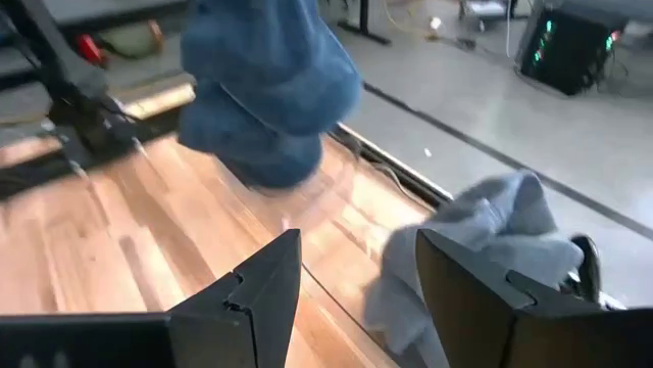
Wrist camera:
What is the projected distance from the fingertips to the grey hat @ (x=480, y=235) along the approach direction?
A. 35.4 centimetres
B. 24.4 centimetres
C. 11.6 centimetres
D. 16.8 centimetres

C. 11.6 centimetres

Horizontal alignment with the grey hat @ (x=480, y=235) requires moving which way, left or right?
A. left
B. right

B. right

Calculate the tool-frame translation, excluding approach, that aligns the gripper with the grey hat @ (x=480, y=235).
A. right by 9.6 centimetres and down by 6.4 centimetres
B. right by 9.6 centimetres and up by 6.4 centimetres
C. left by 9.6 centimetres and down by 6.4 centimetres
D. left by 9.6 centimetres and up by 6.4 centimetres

A. right by 9.6 centimetres and down by 6.4 centimetres

